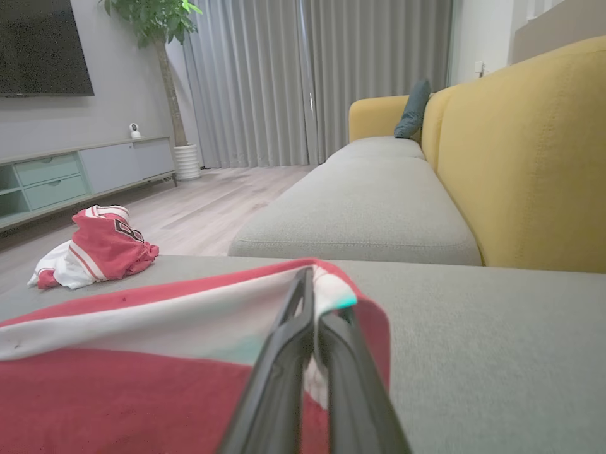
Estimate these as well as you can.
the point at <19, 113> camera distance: 2226 millimetres.
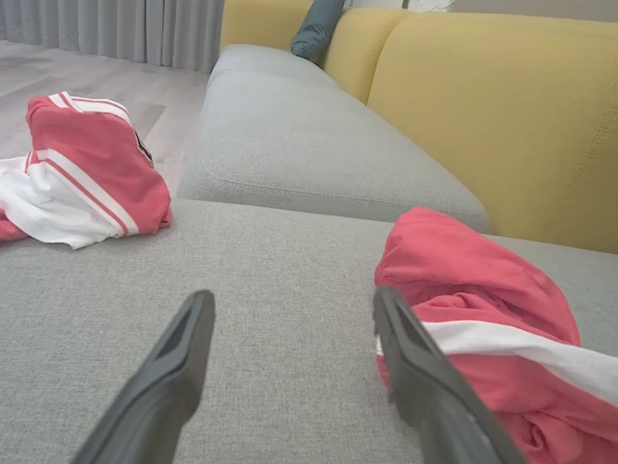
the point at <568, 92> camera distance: 693 millimetres.
